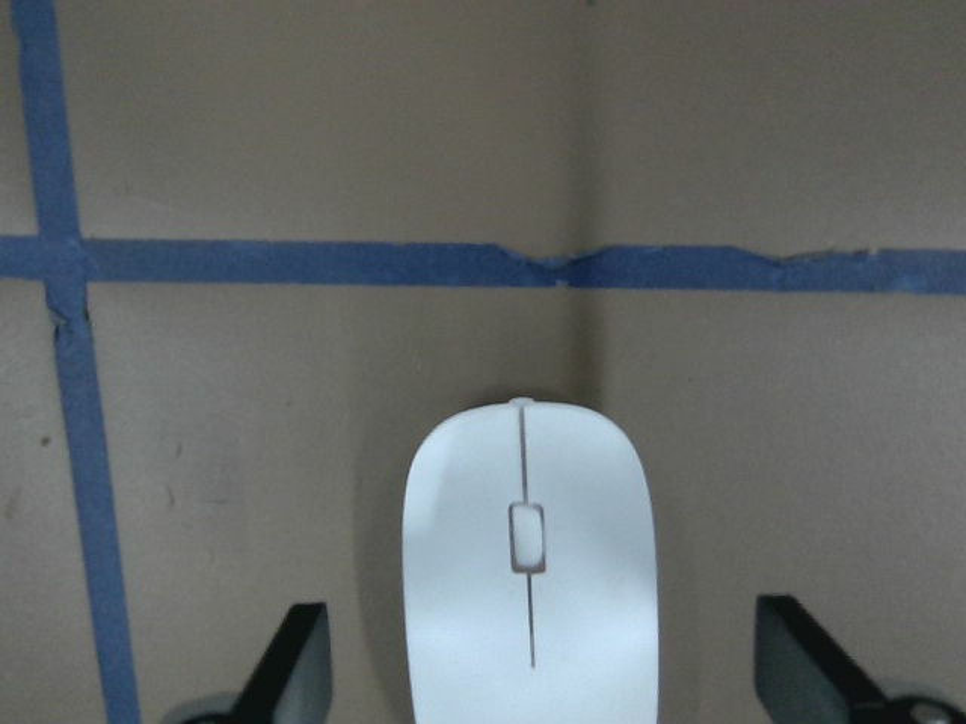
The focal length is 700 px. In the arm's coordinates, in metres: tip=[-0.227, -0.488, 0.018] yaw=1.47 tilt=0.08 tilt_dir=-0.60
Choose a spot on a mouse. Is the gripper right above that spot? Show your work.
Mouse: pixel (529, 566)
Going straight down, the gripper lands at: (537, 614)
Offset right in the picture ≈ -0.002 m
Offset up in the picture ≈ 0.013 m
Picture right, in the arm's axes = (cos(yaw), sin(yaw)) = (cos(1.47), sin(1.47)) = (0.101, 0.995)
Picture up, in the arm's axes = (-sin(yaw), cos(yaw)) = (-0.995, 0.101)
Move = offset right * picture right + offset up * picture up = -0.002 * (0.101, 0.995) + 0.013 * (-0.995, 0.101) = (-0.013, -0.001) m
New position = tip + move = (-0.227, -0.488) + (-0.013, -0.001) = (-0.240, -0.489) m
Distance to move = sqrt((-0.013)^2 + (-0.001)^2) = 0.013 m
Lined up (within 0.02 m)? 0.013 < 0.02, so yes
